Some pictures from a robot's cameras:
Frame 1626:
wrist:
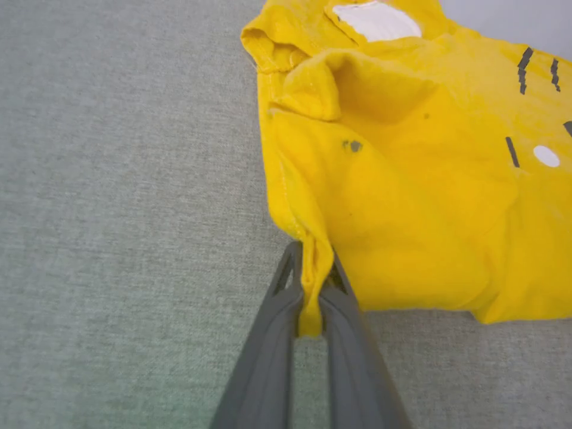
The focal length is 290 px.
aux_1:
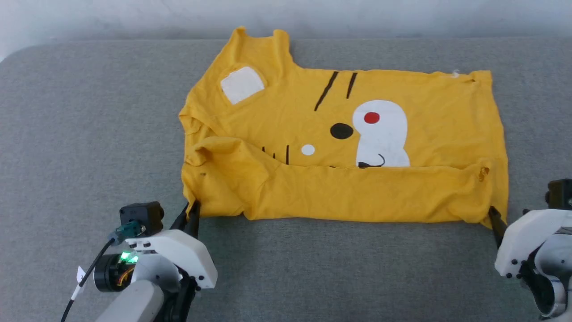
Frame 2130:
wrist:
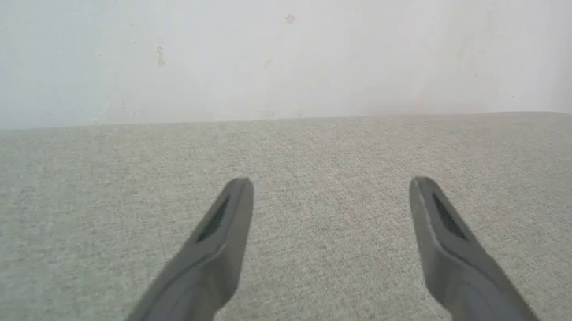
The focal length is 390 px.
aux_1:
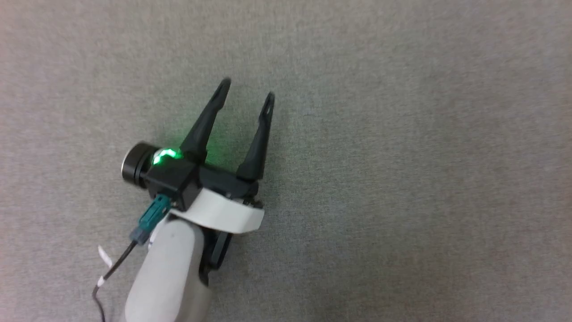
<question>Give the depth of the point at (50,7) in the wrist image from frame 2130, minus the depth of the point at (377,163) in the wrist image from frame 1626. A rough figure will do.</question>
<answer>229 millimeters</answer>
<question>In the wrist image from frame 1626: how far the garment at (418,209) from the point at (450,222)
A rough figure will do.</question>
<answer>29 millimeters</answer>
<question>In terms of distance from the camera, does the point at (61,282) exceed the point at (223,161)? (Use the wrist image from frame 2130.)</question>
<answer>Nope</answer>
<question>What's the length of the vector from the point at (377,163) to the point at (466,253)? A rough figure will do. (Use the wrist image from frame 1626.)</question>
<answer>48 millimeters</answer>
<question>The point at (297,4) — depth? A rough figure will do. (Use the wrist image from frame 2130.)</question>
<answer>398 millimeters</answer>
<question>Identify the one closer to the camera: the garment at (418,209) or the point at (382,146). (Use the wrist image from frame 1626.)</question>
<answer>The garment at (418,209)</answer>
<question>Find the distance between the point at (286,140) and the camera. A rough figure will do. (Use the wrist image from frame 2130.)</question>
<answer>277 millimeters</answer>
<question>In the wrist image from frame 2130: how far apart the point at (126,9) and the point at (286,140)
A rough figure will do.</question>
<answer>198 millimeters</answer>
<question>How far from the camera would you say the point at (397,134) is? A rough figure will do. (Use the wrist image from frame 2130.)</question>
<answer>309 millimeters</answer>
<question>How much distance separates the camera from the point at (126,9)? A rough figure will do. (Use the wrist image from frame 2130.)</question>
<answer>353 millimeters</answer>
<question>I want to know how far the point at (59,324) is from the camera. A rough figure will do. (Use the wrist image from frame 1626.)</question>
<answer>110 millimeters</answer>
